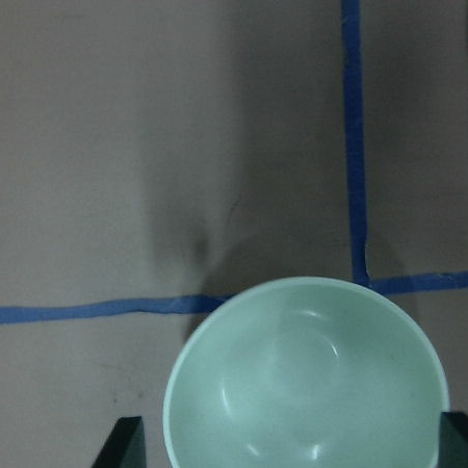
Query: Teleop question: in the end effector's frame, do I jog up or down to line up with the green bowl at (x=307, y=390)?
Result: down
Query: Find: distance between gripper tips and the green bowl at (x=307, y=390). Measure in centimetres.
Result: 12.1 centimetres
